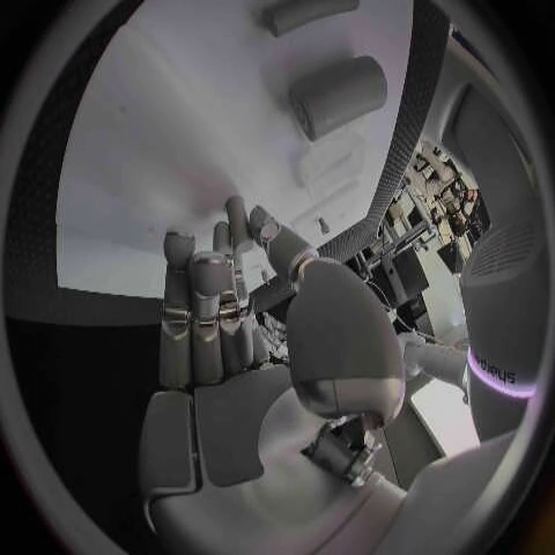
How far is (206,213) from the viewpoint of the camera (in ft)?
0.407

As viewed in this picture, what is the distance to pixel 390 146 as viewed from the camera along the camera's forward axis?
0.486ft

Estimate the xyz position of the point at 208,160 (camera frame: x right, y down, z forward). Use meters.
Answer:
(-0.044, -0.063, 0.089)

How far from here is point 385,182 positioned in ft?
0.744

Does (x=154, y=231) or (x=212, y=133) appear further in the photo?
(x=154, y=231)

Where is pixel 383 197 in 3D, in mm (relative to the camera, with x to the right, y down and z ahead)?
(247, -143, 280)

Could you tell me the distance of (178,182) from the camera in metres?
0.088

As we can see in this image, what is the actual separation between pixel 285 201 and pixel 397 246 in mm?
1346

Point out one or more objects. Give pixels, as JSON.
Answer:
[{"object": "bars", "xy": [335, 95]}]

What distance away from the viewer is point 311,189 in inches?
6.61

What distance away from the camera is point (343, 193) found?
0.653 ft

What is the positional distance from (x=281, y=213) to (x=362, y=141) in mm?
117

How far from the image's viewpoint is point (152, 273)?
0.524 feet

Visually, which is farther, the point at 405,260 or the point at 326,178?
the point at 405,260

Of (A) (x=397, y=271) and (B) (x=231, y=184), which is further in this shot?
(A) (x=397, y=271)

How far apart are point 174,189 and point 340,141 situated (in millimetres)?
150

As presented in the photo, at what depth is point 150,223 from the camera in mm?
99

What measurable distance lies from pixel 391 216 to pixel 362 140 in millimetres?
1325
